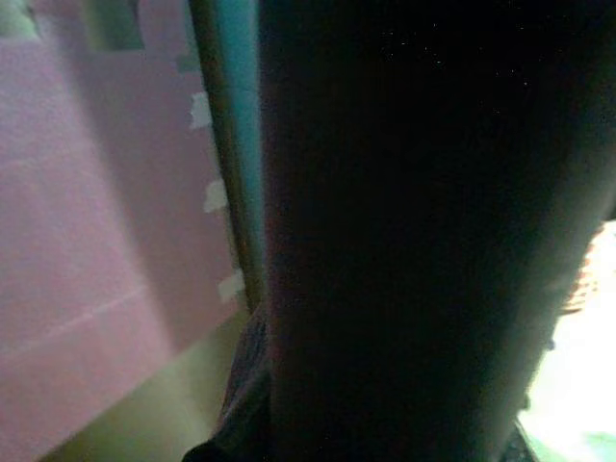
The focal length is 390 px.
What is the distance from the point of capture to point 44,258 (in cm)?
30.9

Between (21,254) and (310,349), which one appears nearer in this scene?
(310,349)

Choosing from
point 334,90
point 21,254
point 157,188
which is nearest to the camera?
point 334,90

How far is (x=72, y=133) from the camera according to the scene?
0.985 feet

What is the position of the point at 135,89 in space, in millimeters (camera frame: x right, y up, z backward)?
(-146, 117, -327)

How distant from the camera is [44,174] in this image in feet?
0.961

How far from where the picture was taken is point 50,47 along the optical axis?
0.275 metres

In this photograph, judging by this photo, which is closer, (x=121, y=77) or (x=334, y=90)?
(x=334, y=90)

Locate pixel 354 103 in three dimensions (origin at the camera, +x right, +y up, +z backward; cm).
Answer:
(0.6, 1.6, -4.9)

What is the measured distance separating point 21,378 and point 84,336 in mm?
53

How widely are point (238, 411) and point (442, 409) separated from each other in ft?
0.111

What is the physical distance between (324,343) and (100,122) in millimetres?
322

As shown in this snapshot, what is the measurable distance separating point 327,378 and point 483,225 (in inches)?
1.33

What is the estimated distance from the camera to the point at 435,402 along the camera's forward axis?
0.060 metres

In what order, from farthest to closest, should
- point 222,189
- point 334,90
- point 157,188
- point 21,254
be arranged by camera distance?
1. point 222,189
2. point 157,188
3. point 21,254
4. point 334,90

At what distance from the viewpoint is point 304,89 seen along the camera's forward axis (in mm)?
50

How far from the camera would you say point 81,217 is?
12.66 inches

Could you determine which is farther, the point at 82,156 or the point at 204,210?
the point at 204,210

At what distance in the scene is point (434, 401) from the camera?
0.060 meters

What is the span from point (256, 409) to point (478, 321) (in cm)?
4.0

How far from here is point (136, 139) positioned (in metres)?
0.339

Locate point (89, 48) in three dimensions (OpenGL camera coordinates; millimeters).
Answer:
(-165, 136, -293)
